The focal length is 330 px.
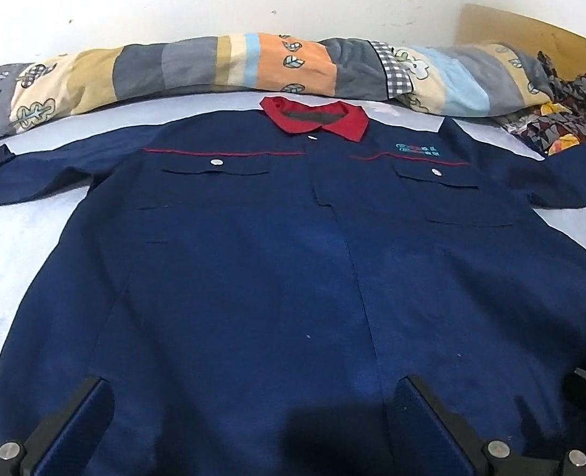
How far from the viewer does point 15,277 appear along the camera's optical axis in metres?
0.230

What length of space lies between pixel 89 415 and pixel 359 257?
226 mm

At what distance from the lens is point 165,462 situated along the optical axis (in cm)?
12.7

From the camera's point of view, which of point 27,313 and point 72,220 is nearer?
point 27,313

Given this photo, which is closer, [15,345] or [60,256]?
[15,345]

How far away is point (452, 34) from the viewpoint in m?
1.195

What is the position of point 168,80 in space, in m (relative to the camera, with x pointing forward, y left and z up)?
(0.627, 0.256, 0.353)

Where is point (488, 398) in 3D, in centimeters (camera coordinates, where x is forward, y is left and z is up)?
(17.0, -13.2, -9.7)

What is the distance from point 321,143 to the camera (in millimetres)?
449

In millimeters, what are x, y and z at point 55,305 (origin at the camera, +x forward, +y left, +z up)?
(182, 162, -42)

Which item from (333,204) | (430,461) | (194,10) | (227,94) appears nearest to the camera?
(430,461)

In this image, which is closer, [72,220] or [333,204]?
[72,220]

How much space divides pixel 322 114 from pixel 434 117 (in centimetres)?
35.1

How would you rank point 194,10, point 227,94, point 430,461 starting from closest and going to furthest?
point 430,461
point 227,94
point 194,10

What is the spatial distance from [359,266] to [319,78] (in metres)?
0.576

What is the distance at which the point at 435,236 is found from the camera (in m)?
0.298

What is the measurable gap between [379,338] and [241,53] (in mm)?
663

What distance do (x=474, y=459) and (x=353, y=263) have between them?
203 millimetres

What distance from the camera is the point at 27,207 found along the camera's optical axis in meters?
0.316

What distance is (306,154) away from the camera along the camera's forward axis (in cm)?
41.1

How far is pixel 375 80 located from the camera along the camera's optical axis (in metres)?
0.695

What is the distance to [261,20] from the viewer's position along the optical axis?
1.043m

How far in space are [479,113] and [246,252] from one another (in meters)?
0.792
